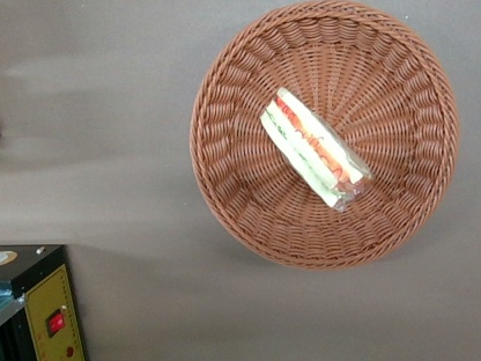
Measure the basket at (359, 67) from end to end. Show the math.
Physical size ≈ 29.2 cm
Edge pixels: (324, 0), (324, 269)
Apparent size = 269 − 0 = 269 px
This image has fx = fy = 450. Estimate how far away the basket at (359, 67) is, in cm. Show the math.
Depth = focal length × physical size ÷ apparent size = 450 × 29.2 ÷ 269 = 48.8 cm
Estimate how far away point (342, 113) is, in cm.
51.9
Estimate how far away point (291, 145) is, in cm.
46.8
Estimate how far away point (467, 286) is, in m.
0.598
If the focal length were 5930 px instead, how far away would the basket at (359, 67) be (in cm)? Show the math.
Depth = focal length × physical size ÷ apparent size = 5930 × 29.2 ÷ 269 = 643.7 cm
